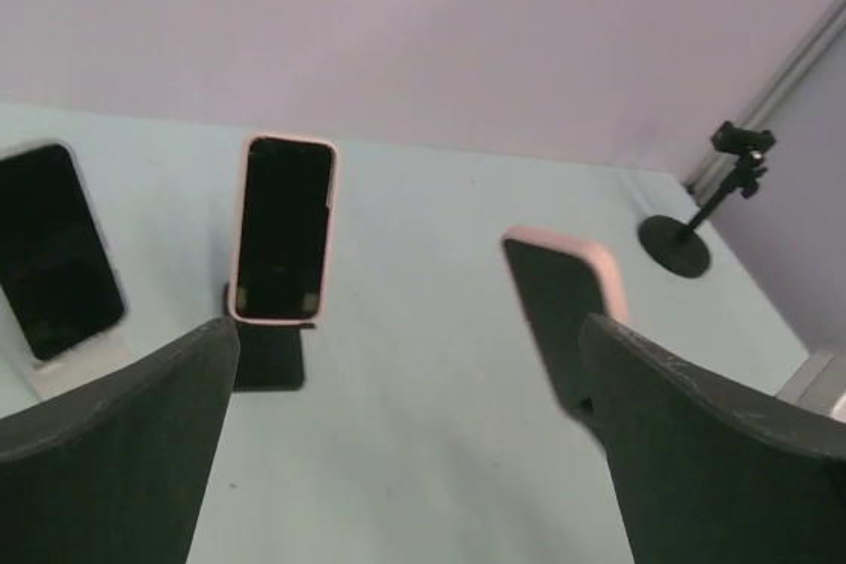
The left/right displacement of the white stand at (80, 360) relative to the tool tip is 10.5 inches to the left.
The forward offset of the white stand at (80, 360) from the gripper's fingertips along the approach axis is 5.7 inches.
